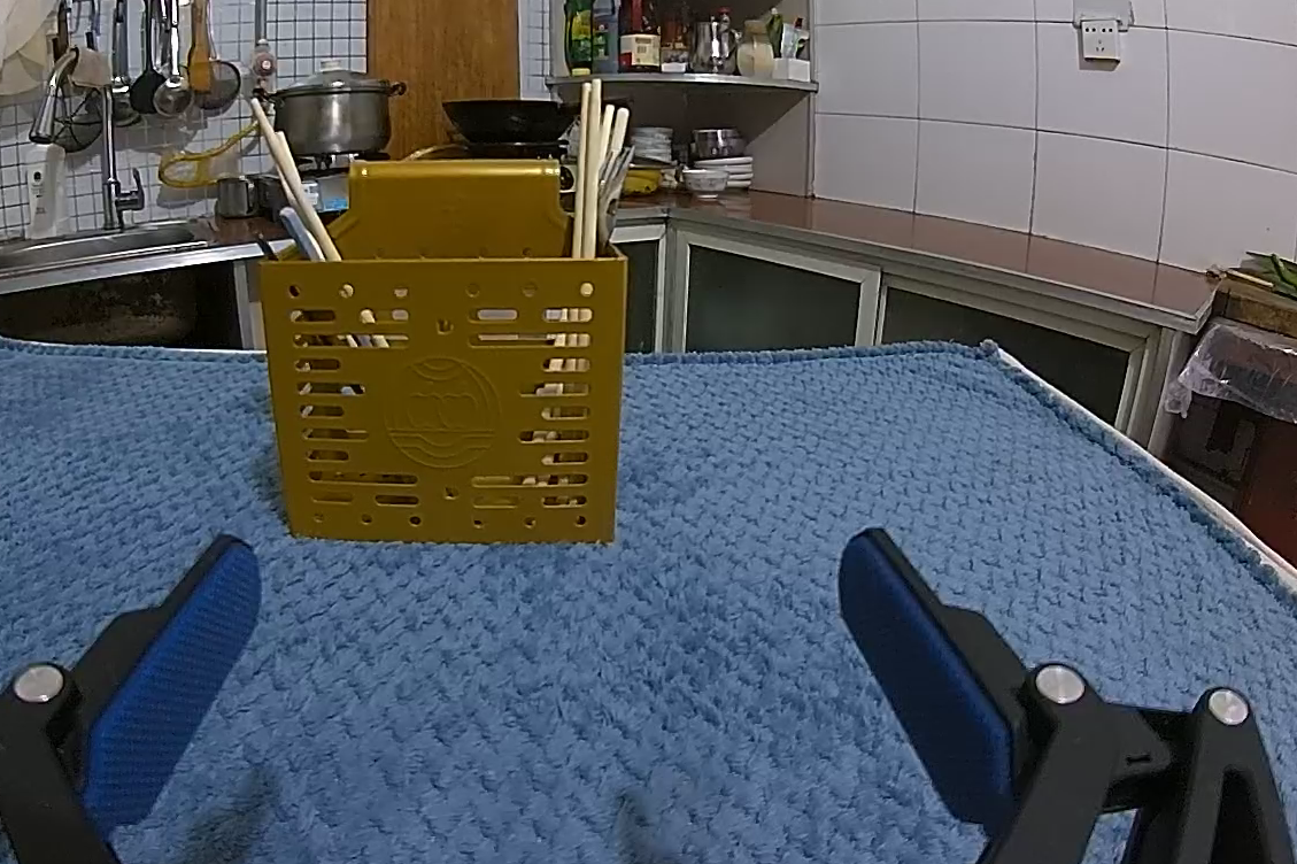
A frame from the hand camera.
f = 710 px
Tell me if the yellow perforated utensil holder would slide into a 2.6 in opening without touching the sides. (Y/N)
N
Depth to the yellow perforated utensil holder, please.
approx. 11.5 in
From the camera, how far is the blue towel?
approx. 6.9 in
